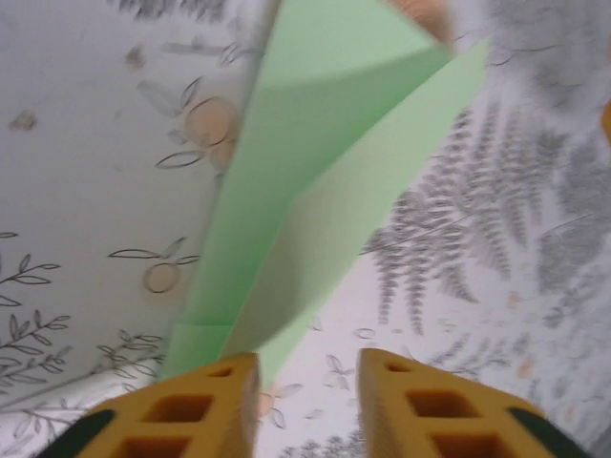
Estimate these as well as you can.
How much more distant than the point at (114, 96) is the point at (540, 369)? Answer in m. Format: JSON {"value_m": 0.184}
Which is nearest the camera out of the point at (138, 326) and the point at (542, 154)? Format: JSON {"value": "point at (138, 326)"}
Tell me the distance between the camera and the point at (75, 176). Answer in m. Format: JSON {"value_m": 0.082}
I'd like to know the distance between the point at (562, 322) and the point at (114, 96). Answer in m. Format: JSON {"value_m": 0.314}
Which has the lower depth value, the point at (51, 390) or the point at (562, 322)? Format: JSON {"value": "point at (51, 390)"}
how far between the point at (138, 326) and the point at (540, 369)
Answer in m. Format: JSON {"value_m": 0.283}
